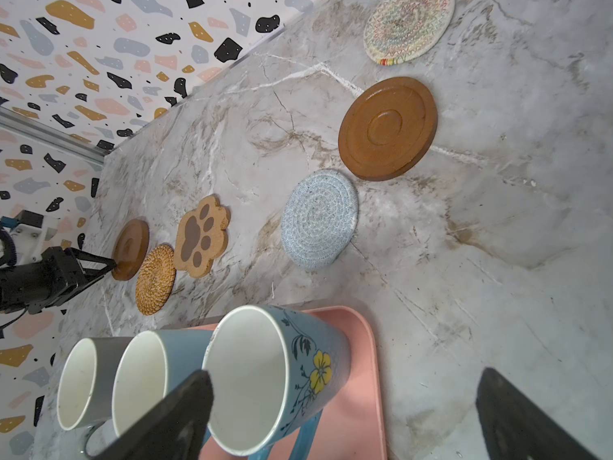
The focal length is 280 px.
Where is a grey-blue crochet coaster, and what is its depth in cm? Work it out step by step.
Location: (322, 208)
Opposite edges: (300, 266), (338, 172)
Size in the image = √((338 - 300)² + (266 - 172)²) = 101 px
True size ≈ 10.7 cm
Depth = focal length · true size / size in the image = 280 · 10.7 / 101 = 29.7 cm
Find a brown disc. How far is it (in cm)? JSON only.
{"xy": [389, 123], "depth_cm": 29.2}
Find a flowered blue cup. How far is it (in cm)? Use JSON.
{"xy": [297, 342], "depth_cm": 17.4}
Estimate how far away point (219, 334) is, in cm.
19.9
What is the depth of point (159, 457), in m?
0.069
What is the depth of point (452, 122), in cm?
26.2
